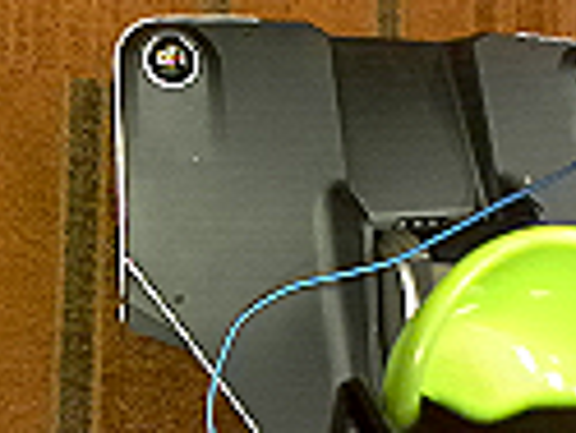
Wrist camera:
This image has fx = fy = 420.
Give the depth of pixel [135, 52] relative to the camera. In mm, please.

It's 422mm away.

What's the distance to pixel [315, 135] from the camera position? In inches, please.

It's about 17.3in away.

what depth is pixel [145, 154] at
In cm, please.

It's roughly 40.6cm from the lens.

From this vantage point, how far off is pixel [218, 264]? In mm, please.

Roughly 394mm.

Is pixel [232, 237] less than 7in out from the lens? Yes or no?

no

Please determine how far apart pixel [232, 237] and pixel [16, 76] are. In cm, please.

Somewhere around 49.4cm.

